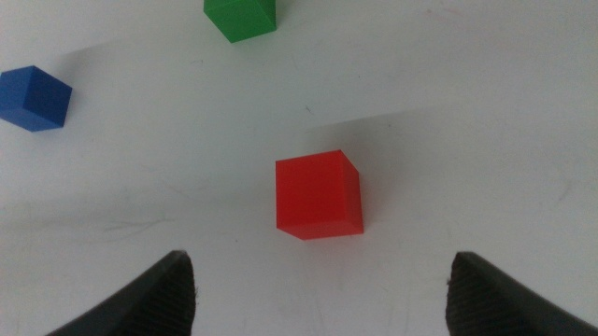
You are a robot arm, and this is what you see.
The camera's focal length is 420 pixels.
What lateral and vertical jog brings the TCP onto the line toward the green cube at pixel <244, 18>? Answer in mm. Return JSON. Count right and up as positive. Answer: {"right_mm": -58, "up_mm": 69}
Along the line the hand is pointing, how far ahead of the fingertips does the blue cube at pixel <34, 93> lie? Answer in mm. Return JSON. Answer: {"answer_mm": 343}
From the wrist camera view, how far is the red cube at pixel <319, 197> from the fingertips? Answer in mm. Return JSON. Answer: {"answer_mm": 152}
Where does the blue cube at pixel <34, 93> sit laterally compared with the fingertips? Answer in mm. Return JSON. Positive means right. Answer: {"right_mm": -286}
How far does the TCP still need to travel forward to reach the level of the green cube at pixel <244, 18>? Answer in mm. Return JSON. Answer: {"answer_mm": 318}
